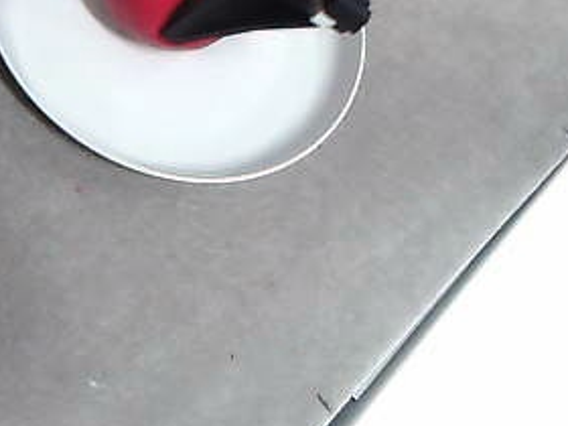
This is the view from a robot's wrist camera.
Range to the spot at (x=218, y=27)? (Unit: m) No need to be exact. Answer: 0.39 m
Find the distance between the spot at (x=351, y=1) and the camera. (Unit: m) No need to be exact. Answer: 0.36 m
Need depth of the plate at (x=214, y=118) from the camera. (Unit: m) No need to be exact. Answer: 0.43 m
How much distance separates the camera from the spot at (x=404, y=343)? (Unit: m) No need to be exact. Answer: 0.45 m
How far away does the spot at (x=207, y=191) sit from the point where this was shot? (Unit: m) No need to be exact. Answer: 0.42 m
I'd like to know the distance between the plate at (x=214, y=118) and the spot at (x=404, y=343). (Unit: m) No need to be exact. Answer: 0.14 m
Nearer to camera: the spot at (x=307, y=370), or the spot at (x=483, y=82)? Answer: the spot at (x=307, y=370)
